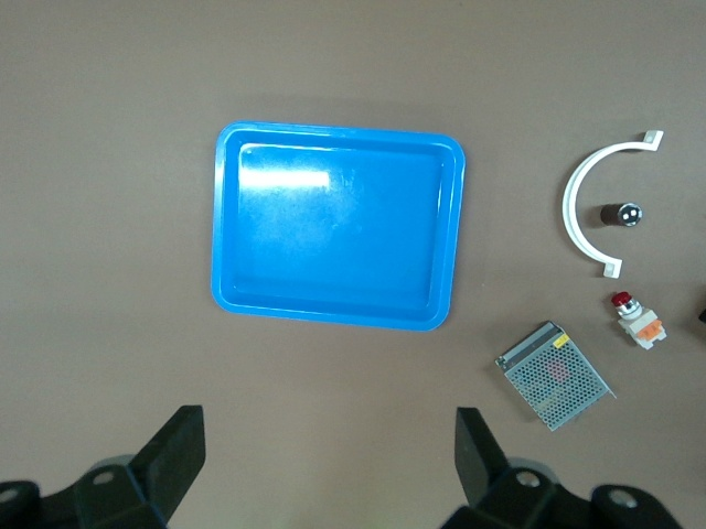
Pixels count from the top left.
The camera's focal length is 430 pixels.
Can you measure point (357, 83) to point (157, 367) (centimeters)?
50.8
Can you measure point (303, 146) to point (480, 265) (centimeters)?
29.5
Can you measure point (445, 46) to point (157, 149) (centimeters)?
42.0
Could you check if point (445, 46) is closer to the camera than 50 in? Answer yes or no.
yes
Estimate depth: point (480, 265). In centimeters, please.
59.8
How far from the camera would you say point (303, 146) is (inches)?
23.1
